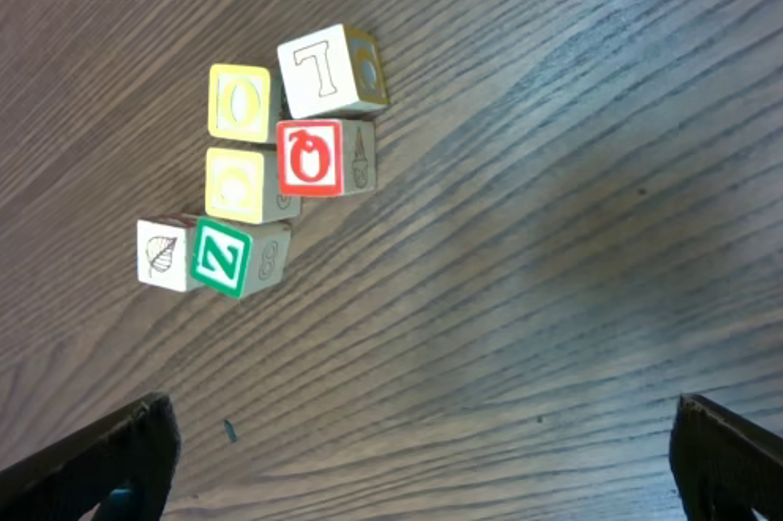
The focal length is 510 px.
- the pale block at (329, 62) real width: 40 millimeters
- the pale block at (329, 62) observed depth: 191 millimeters
